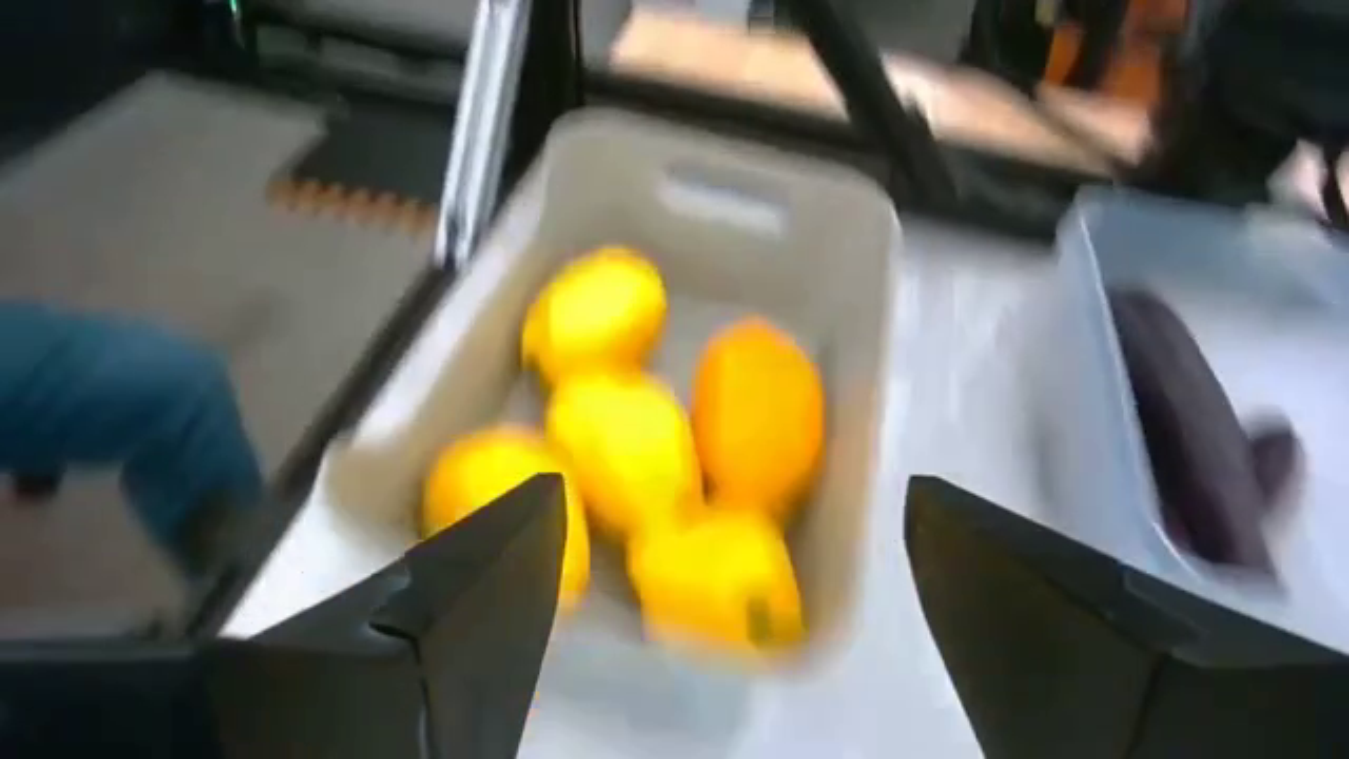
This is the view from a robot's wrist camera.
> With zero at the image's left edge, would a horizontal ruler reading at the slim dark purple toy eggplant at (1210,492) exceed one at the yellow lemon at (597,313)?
yes
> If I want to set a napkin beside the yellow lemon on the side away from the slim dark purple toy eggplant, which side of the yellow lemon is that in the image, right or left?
left
